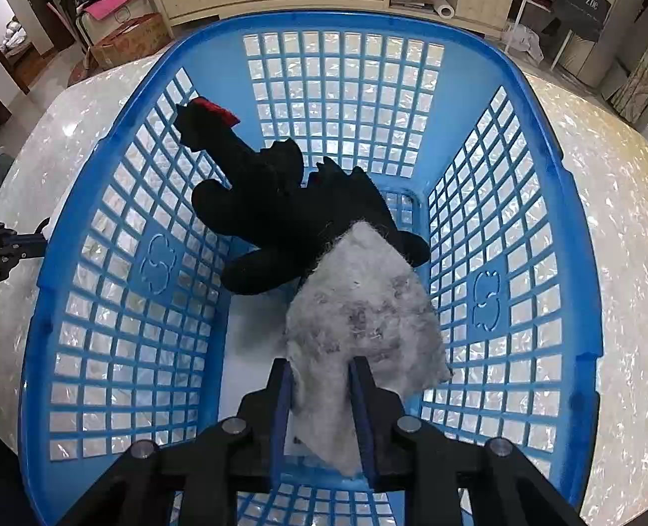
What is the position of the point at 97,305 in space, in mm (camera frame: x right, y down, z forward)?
(-90, 15, 96)

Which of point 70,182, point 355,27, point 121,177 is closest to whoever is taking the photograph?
point 121,177

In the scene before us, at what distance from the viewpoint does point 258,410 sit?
0.080 metres

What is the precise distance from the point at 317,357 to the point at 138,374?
8.7 cm

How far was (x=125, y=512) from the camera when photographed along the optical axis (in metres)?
0.037

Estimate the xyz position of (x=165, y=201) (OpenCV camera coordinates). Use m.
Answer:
(-0.080, -0.033, 0.139)

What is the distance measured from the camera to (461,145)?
16.5cm

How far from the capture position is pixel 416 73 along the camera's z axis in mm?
149

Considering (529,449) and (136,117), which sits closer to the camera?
(529,449)

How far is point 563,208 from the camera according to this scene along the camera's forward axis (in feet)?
0.265

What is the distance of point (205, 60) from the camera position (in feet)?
0.448

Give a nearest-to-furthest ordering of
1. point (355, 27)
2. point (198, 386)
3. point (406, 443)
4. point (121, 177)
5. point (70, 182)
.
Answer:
point (406, 443) → point (121, 177) → point (355, 27) → point (198, 386) → point (70, 182)

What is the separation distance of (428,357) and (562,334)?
57 millimetres

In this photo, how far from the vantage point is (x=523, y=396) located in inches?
3.50

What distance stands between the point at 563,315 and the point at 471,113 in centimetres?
12.5

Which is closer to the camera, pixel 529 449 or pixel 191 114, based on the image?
pixel 529 449

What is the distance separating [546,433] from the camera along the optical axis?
0.069m

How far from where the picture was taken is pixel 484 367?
121 mm

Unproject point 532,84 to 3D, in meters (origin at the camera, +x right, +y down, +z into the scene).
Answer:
(0.303, -0.270, 0.311)

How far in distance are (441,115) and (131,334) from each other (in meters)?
0.210

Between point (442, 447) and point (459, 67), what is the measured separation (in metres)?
0.179
